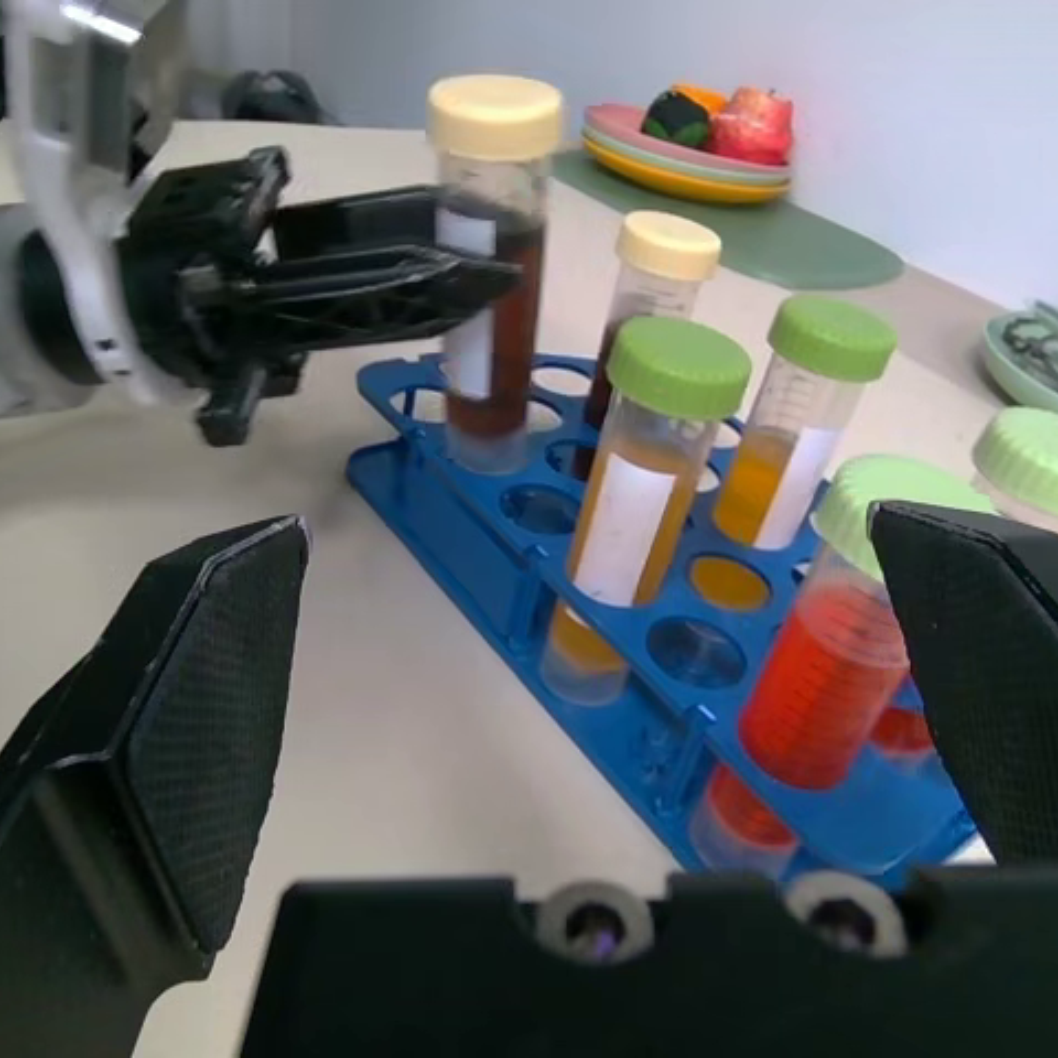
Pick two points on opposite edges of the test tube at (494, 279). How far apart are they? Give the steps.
Real size ≈ 11.5 cm
Edge pixels: (494, 76), (494, 472)
Apparent size = 472 - 76 = 396 px
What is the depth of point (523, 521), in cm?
27.5
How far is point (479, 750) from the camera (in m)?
0.25
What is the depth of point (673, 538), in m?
0.23
